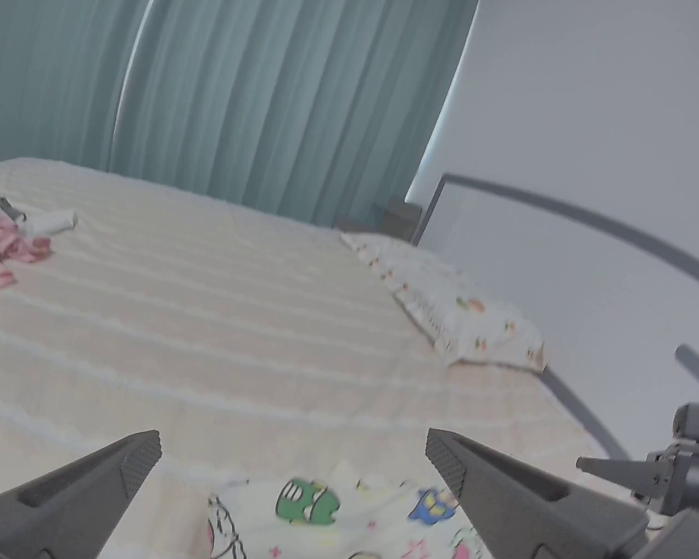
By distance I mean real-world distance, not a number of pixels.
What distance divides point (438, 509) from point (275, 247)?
71.3 cm

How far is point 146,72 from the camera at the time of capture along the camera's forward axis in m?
0.979

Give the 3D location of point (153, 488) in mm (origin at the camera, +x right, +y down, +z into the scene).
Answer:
(-140, 159, 147)

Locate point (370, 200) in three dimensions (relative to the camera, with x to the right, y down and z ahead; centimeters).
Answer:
(13.7, -47.8, 172.9)

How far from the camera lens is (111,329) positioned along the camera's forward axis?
0.258 m

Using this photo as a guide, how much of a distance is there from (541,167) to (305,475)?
1.144 m

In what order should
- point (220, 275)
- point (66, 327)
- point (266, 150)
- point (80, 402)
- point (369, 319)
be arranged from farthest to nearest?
point (266, 150) > point (369, 319) > point (220, 275) > point (66, 327) > point (80, 402)

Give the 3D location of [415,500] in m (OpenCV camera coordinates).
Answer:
(0.067, 0.192, 0.212)

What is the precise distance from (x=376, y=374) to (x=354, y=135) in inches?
56.29

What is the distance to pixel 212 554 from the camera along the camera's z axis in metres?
0.114

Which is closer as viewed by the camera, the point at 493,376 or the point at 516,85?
the point at 493,376

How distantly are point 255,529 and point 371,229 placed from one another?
163.6 centimetres

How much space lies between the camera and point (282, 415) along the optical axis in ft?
0.910

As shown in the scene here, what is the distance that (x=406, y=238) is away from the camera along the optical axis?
155.1 centimetres

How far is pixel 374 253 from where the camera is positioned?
0.983 meters

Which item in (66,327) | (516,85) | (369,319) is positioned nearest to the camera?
(66,327)

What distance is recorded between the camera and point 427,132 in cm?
157.4

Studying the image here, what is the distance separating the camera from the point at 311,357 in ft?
1.294

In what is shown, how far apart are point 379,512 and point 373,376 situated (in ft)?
0.739

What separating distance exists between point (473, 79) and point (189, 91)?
1444mm

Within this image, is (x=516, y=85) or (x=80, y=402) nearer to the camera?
(x=80, y=402)

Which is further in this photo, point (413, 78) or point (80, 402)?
point (413, 78)

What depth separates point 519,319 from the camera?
0.708 m
